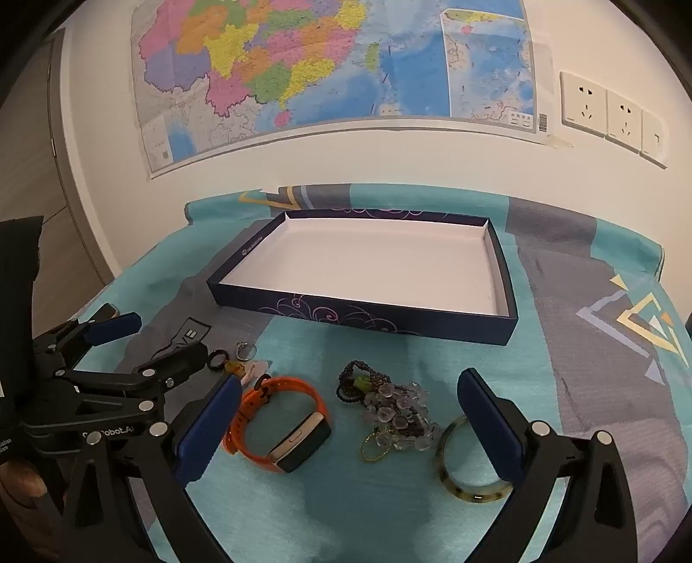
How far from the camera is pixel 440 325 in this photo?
0.194 m

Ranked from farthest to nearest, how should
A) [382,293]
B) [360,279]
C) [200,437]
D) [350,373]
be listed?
[360,279], [382,293], [350,373], [200,437]

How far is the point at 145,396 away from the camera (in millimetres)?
91

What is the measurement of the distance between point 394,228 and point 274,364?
0.772ft

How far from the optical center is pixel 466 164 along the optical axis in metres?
0.334

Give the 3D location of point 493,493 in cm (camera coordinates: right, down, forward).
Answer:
(8.5, 11.3, 10.6)

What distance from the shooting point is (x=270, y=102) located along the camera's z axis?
360mm

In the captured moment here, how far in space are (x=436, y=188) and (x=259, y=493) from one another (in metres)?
0.426

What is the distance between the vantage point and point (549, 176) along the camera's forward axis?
11.22 inches

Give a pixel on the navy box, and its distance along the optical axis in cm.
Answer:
[368,314], 21.0 cm

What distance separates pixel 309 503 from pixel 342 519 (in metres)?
0.022

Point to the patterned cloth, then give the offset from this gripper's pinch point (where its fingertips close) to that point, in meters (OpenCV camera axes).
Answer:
(389,511), offset (0.022, 0.082, -0.018)

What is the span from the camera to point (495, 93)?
246 mm

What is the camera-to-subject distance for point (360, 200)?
16.17 inches

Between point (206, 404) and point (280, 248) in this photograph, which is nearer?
point (206, 404)

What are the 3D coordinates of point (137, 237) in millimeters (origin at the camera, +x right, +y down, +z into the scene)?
(-821, -244, 773)

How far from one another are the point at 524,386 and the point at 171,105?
31.45 inches

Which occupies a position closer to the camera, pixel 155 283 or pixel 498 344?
pixel 498 344

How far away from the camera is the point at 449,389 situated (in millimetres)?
169
